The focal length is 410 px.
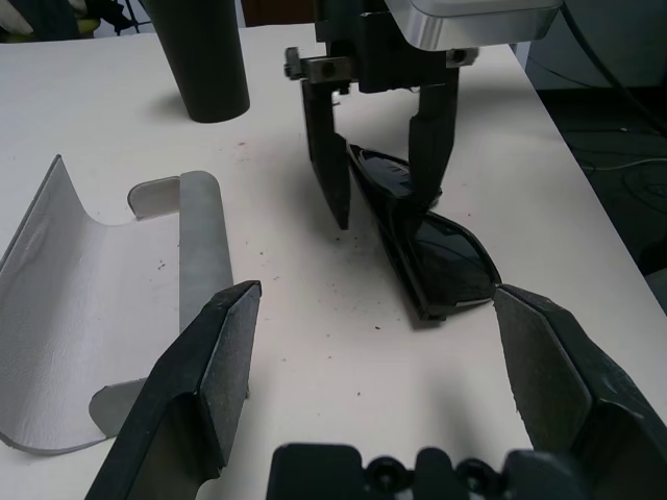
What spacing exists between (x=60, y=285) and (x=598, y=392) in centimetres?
22.0

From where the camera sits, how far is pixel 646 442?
0.062 m

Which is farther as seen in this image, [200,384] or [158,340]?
[158,340]

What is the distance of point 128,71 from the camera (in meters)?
0.532

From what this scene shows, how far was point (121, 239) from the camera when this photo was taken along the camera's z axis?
25.1cm

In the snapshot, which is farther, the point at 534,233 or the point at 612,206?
the point at 612,206

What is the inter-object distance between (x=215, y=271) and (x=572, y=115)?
7.457 ft

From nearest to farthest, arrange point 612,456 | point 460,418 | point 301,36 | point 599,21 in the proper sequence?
point 612,456 → point 460,418 → point 301,36 → point 599,21

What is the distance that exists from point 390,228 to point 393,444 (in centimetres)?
10.2

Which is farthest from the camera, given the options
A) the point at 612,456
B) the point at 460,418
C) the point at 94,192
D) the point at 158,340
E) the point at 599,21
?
the point at 599,21

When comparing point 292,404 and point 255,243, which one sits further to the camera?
point 255,243

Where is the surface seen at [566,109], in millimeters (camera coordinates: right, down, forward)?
(1175, -714, 2026)

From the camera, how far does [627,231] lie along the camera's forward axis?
133.8 centimetres

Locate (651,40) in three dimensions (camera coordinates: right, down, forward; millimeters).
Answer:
(1420, -943, 1793)

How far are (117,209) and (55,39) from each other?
1498 mm

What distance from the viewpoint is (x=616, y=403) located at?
6.7cm

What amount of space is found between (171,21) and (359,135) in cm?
17.0

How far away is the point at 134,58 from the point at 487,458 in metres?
0.656

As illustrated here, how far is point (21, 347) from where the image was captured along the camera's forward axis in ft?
0.509

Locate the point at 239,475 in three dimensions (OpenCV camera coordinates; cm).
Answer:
(-3.3, 7.9, 14.1)

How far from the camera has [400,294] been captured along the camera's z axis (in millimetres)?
198

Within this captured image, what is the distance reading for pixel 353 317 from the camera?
18.9 centimetres

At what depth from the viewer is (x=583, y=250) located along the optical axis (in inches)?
8.07
